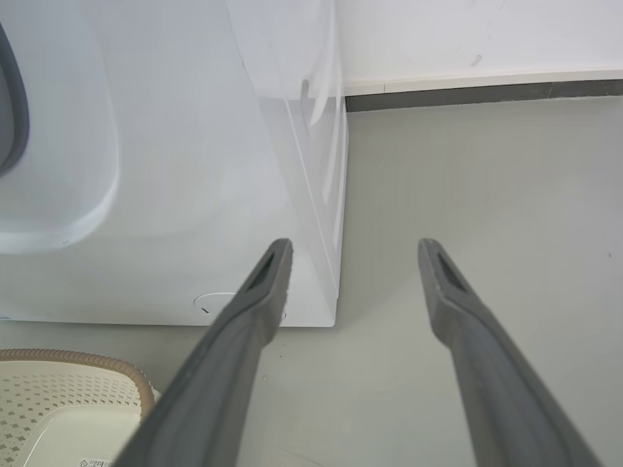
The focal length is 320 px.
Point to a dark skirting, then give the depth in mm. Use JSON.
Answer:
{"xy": [487, 94], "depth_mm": 724}

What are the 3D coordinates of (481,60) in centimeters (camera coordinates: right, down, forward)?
(37.9, -39.1, 67.3)

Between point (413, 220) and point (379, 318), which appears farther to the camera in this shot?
point (413, 220)

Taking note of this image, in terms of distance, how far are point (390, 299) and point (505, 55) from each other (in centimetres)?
60.5

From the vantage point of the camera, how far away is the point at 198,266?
34.5 centimetres

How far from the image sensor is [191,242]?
0.31 metres

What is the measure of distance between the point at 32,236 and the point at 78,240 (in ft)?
0.24

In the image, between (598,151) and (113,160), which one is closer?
(113,160)

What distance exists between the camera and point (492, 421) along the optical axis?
57mm

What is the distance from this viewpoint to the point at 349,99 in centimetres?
80.1

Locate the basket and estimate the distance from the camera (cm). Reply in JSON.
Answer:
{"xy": [33, 402], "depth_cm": 44.9}

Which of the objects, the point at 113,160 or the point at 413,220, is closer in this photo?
the point at 113,160

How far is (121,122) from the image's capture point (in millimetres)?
208

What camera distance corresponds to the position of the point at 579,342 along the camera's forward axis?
0.39m

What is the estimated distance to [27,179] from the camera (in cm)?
29.6

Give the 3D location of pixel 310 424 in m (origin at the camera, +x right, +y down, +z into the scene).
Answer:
(-0.001, 0.245, 0.414)

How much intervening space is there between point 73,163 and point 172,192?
89 millimetres

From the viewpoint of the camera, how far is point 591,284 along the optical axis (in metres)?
0.43

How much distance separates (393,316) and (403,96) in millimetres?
560
